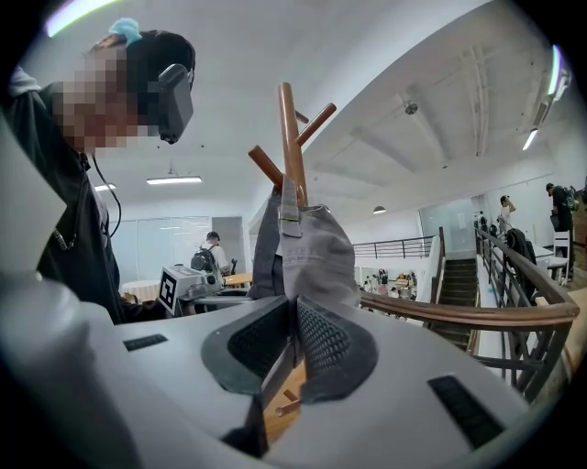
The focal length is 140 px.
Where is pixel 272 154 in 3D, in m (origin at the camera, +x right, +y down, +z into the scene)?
(-0.412, -1.494, 2.446)

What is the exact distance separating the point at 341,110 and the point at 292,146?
1196 millimetres

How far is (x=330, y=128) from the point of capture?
1.110 m

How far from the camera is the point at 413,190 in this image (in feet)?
11.403

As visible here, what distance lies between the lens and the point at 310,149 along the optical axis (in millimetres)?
1388

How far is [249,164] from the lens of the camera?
11.671ft

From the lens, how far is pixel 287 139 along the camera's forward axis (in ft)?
0.668

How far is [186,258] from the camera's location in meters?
3.323

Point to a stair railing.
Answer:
[458,317]

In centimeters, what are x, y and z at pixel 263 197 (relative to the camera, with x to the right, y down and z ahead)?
(-74.7, -84.5, 328.4)

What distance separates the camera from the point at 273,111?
6.036 feet

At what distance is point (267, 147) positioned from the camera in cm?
244.5
